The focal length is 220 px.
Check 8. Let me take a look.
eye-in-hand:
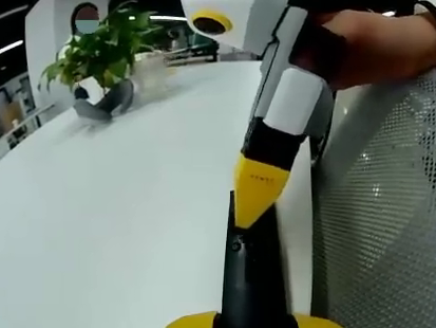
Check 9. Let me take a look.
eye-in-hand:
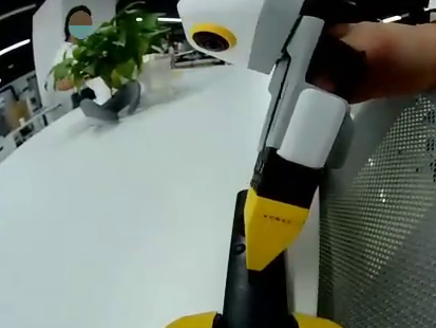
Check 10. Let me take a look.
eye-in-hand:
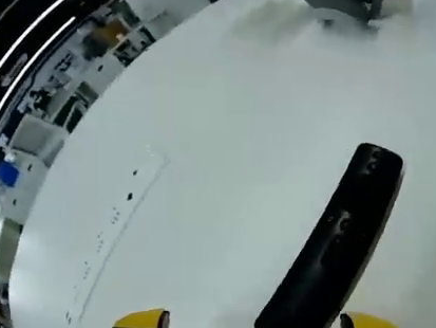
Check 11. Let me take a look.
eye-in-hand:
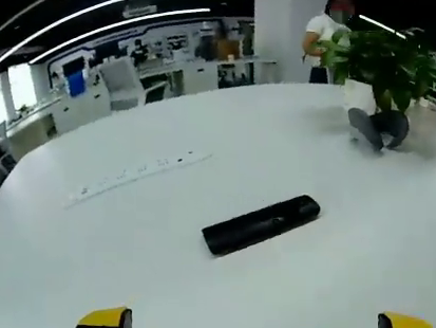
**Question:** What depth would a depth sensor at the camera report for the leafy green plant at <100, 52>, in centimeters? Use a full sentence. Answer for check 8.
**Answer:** The distance between the lens and the leafy green plant at <100, 52> is 48.7 cm.

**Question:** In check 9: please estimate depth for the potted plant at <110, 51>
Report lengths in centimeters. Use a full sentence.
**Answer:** Looking through the camera, the potted plant at <110, 51> is about 49.6 cm away.

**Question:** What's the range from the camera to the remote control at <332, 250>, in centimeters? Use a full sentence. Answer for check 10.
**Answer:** The distance from the camera to the remote control at <332, 250> is 11.2 cm.

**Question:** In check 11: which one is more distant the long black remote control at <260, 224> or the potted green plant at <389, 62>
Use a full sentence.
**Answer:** Looking at the long black remote control at <260, 224> and the potted green plant at <389, 62>, the one further back is the potted green plant.

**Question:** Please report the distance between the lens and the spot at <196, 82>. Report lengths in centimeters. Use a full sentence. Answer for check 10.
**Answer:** The spot at <196, 82> appears at a camera distance of 34.5 cm.

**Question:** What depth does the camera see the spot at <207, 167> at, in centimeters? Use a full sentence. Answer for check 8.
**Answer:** The camera is separated from the spot at <207, 167> by 26.1 cm.

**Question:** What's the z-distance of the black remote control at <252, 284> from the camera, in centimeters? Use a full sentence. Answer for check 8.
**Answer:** The z-distance from the camera to the black remote control at <252, 284> is 10.4 cm.

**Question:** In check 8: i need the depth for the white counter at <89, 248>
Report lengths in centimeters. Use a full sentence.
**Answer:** The white counter at <89, 248> has a depth from the camera of 17.6 cm.

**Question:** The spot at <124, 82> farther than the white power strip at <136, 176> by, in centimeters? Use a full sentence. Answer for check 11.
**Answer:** With the white power strip at <136, 176> set to zero depth, the spot at <124, 82> sits at 133.5 cm.

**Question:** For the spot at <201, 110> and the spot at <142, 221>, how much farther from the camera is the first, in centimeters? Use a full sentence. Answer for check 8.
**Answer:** From the viewpoint, the spot at <201, 110> is farther than the spot at <142, 221> by approximately 26.1 cm.

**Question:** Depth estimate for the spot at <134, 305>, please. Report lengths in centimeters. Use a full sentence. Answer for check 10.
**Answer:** The camera is separated from the spot at <134, 305> by 17.8 cm.

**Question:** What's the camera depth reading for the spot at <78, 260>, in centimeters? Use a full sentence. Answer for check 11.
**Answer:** The spot at <78, 260> appears at a camera distance of 24.3 cm.

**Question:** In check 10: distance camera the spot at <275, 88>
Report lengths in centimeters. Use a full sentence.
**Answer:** The camera is separated from the spot at <275, 88> by 24.7 cm.

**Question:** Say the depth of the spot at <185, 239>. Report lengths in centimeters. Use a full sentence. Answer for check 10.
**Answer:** The depth of the spot at <185, 239> is 19.0 cm.

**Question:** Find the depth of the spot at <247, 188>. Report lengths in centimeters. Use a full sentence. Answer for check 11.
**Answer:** The z-distance from the camera to the spot at <247, 188> is 33.2 cm.

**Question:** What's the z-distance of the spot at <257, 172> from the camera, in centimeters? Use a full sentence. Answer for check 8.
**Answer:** Measured from the camera, the spot at <257, 172> is 11.3 cm away.

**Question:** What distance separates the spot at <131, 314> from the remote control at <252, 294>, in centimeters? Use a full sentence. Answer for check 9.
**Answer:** Between the spot at <131, 314> and the remote control at <252, 294>, the distance is 8.9 cm.

